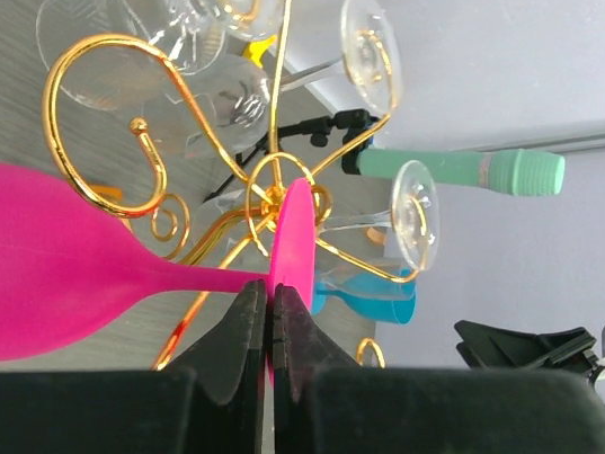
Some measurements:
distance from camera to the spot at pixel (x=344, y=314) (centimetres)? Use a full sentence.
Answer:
The camera sees the spot at pixel (x=344, y=314) at a depth of 91.2 cm.
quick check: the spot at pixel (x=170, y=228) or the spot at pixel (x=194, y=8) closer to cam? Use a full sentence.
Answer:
Depth-wise, of the spot at pixel (x=170, y=228) and the spot at pixel (x=194, y=8), the nearer is the spot at pixel (x=194, y=8).
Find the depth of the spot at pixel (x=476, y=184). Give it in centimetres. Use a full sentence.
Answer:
The image puts the spot at pixel (x=476, y=184) at a depth of 49.3 cm.
